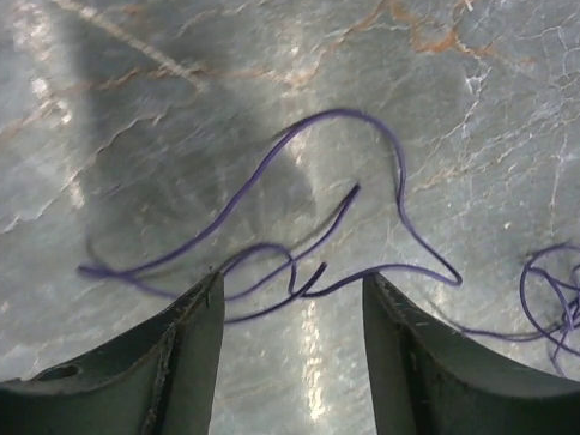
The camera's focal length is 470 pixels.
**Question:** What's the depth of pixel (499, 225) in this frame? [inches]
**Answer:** 7.8 in

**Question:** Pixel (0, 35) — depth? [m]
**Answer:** 0.119 m

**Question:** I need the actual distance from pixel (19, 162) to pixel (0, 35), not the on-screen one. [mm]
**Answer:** 34 mm

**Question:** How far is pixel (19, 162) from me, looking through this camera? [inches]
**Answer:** 5.3 in

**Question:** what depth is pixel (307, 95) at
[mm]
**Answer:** 149 mm

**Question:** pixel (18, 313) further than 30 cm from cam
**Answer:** Nope

